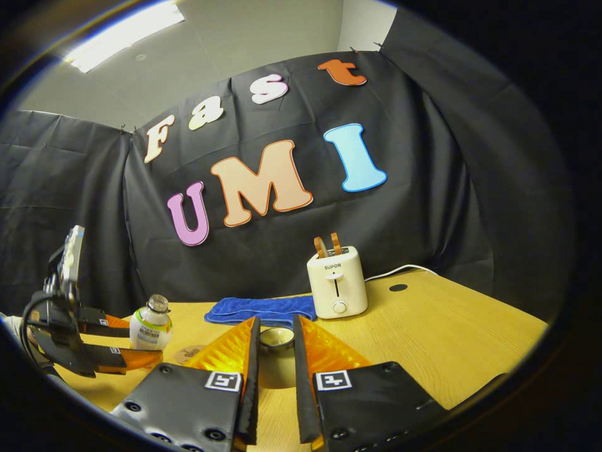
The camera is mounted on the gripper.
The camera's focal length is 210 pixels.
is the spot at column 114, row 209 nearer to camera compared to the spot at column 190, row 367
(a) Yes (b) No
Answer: (b) No
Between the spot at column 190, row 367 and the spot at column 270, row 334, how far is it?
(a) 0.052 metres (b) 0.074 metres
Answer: (b) 0.074 metres
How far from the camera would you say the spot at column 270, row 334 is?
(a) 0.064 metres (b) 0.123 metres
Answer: (b) 0.123 metres
